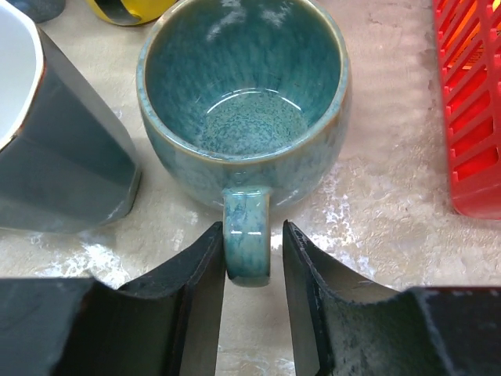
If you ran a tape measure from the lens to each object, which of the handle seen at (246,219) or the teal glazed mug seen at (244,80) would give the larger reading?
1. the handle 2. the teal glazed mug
2
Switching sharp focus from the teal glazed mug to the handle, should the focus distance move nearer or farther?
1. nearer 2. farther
1
